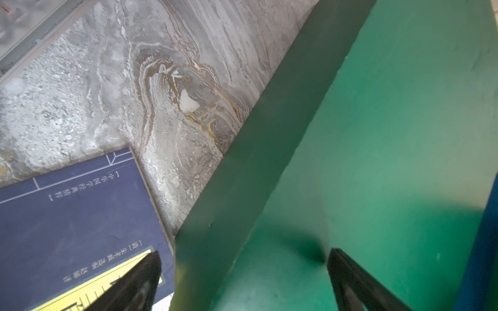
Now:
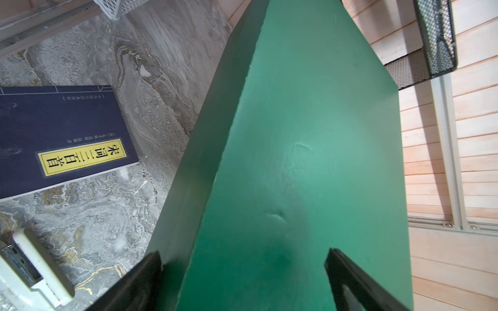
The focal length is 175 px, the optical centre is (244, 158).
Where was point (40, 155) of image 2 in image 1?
out of view
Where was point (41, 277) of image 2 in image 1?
out of view
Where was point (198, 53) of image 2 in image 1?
[281, 38]
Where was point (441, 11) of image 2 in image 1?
out of view
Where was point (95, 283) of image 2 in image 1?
out of view
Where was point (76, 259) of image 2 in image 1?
out of view
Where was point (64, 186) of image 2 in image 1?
out of view
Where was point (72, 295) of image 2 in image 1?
out of view
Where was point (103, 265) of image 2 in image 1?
out of view
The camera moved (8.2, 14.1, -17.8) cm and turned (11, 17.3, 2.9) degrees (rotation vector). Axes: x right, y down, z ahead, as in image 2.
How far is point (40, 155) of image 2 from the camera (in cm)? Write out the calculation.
Match in image 1: out of view, so can't triangulate
Depth ≈ 22.8 cm
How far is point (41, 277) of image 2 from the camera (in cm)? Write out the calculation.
Match in image 1: out of view, so can't triangulate
Depth ≈ 22.4 cm
